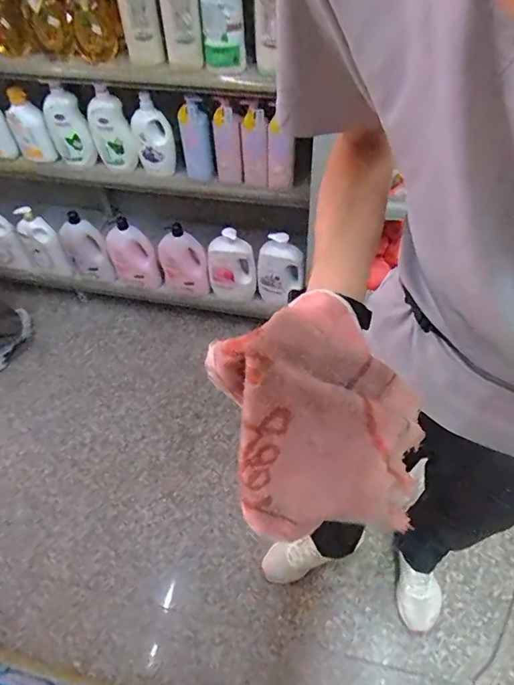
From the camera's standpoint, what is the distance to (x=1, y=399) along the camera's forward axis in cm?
161.1

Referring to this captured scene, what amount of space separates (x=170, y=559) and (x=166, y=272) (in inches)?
33.98

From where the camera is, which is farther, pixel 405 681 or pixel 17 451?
pixel 17 451

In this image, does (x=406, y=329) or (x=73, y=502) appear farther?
(x=73, y=502)

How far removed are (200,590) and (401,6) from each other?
133.7cm

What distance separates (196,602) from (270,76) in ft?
4.38

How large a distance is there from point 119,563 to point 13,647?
0.30 meters

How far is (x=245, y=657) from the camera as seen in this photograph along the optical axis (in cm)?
118.1

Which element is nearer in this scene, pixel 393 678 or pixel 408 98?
pixel 408 98

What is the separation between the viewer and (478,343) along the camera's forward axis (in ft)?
1.47

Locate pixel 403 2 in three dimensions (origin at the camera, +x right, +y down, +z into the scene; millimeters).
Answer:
(81, -187, 259)

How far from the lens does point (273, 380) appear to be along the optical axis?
386 mm

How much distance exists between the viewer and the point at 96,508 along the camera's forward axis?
1409 mm

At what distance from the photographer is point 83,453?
149.6 centimetres

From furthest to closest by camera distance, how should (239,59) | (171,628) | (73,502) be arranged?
(73,502) > (171,628) > (239,59)

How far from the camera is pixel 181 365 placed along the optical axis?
5.470 ft

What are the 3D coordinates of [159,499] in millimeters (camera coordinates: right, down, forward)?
(-293, 472, 1418)

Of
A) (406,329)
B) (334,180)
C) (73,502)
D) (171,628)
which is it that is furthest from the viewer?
(73,502)

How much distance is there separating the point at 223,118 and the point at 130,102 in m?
0.29

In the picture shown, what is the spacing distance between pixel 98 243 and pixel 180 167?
40.1 centimetres

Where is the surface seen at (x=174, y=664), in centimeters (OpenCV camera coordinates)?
(-20.4, 79.7, 116.5)

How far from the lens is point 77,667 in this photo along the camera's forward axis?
3.786 feet

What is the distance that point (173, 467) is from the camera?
1475mm
